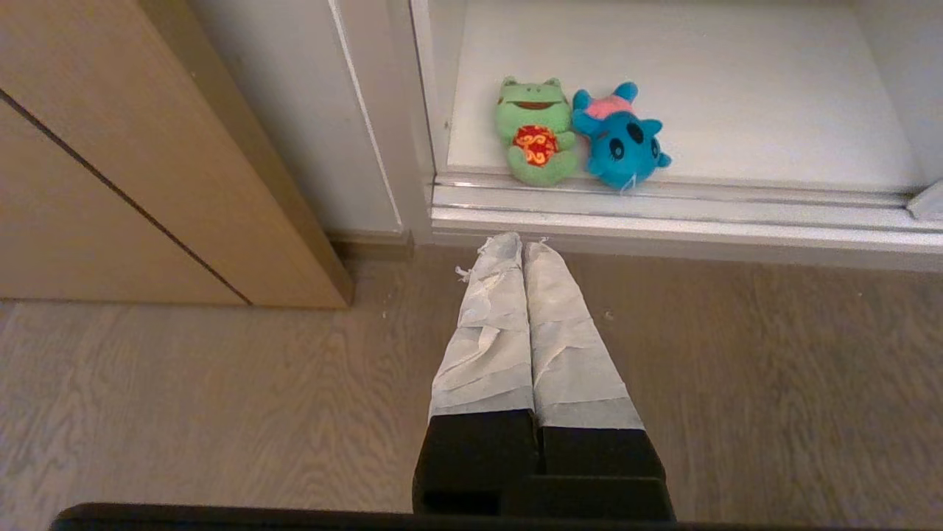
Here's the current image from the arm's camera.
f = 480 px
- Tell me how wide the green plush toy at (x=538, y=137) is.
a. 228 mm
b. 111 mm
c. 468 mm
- b
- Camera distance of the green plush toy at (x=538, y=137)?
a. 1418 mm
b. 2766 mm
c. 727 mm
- c
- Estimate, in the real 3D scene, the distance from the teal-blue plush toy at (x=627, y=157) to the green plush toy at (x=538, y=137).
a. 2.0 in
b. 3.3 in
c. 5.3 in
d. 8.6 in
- c
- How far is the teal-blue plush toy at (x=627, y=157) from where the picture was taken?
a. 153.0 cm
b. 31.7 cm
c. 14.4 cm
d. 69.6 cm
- d
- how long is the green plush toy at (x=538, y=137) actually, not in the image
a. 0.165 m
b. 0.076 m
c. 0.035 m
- a
